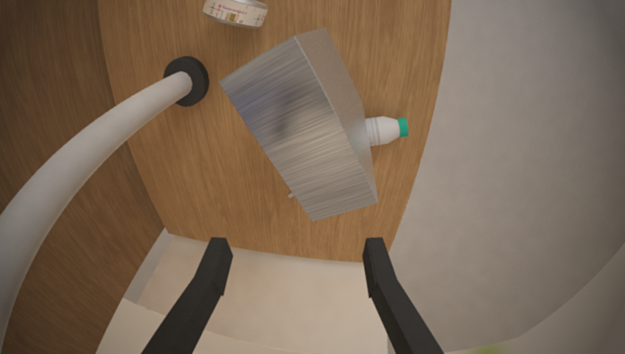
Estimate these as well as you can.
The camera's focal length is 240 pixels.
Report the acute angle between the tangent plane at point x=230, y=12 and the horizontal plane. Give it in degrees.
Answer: 17
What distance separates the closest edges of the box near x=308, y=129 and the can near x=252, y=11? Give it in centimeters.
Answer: 4.5
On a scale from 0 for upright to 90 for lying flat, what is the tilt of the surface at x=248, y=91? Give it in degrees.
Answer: 90
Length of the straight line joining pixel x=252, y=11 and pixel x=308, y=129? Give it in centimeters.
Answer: 20.6
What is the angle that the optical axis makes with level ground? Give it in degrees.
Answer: 53
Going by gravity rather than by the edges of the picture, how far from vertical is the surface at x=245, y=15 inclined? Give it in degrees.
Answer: 47
